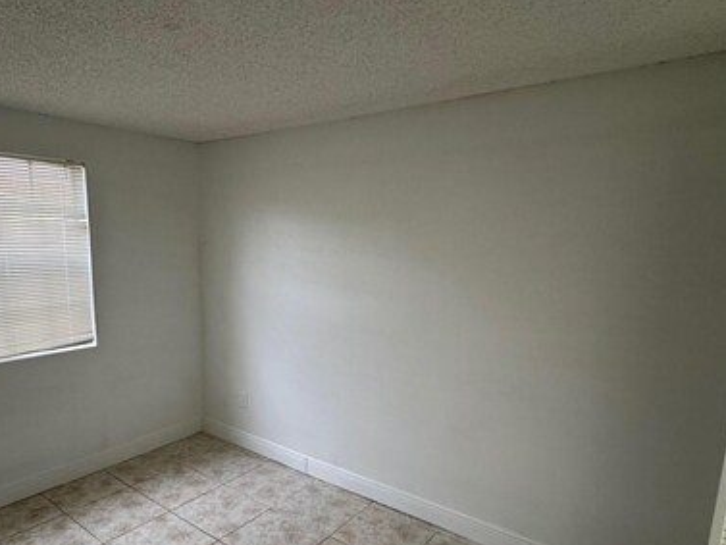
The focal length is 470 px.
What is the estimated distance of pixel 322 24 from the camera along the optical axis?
1695 mm

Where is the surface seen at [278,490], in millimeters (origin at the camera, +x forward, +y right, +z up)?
(2894, -573, -1436)

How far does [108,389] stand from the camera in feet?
9.87

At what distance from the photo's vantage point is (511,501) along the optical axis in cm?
248

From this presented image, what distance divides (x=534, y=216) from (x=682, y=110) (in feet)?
2.05

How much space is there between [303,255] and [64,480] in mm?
2198

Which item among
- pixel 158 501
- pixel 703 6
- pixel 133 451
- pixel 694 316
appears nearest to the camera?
pixel 703 6

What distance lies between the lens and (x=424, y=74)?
224 centimetres

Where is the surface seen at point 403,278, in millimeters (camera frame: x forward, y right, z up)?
(2761, 191, -55)

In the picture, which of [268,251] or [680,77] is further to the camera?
[268,251]

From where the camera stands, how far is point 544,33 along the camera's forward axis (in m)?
1.89

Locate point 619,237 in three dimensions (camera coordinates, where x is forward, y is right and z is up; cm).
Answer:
(226, 105, 12)

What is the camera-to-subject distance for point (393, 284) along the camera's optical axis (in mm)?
2794

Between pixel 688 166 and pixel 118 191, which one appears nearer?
pixel 688 166

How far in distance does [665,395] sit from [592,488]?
1.76ft

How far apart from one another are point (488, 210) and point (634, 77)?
0.74 metres

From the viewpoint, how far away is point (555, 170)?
239cm

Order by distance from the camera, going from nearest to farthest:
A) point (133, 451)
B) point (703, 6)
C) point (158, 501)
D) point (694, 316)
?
point (703, 6) → point (694, 316) → point (158, 501) → point (133, 451)

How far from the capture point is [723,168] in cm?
210

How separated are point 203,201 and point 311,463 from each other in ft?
7.00

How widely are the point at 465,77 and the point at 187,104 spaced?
140cm

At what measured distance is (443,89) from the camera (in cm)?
247

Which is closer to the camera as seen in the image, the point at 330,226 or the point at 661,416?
the point at 661,416
